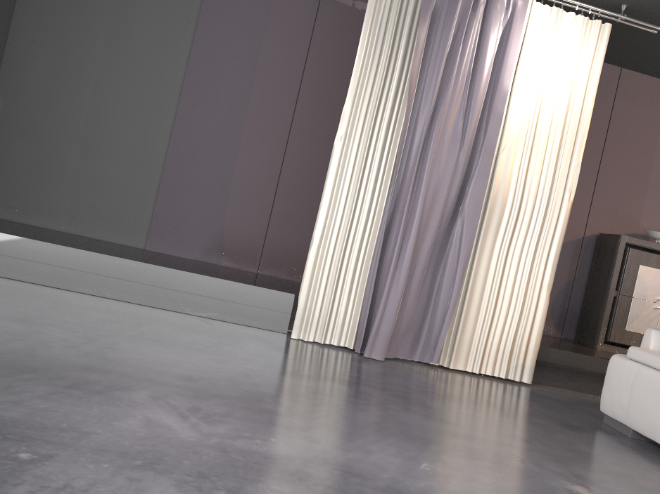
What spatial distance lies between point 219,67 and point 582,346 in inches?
162

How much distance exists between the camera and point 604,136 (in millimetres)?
6009

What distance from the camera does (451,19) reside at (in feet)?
14.2

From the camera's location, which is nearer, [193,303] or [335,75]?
[193,303]

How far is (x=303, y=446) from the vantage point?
2.38 metres

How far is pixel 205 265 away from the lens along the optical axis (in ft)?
17.0

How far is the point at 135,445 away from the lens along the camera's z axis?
2041 millimetres

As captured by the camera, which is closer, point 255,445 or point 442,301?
point 255,445

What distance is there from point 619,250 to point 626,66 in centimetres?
181

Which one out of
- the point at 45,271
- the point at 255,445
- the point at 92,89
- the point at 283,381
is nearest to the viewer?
the point at 255,445

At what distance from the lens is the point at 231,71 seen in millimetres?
5448

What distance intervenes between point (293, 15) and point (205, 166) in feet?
5.13

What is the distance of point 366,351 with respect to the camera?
14.3ft

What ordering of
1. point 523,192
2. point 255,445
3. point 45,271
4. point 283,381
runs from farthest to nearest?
1. point 523,192
2. point 45,271
3. point 283,381
4. point 255,445

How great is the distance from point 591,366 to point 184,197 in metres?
3.67

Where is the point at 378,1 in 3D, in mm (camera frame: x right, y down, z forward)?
(355, -1782, 4460)

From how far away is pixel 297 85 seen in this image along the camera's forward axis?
5.54 m

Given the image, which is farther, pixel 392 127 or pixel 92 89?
pixel 92 89

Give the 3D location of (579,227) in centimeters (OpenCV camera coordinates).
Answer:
(242, -19, 602)

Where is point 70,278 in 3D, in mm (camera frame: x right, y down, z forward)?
(-1817, 221, 4392)

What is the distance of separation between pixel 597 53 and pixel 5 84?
480cm

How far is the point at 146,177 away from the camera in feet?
17.8

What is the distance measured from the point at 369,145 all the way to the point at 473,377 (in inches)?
73.3
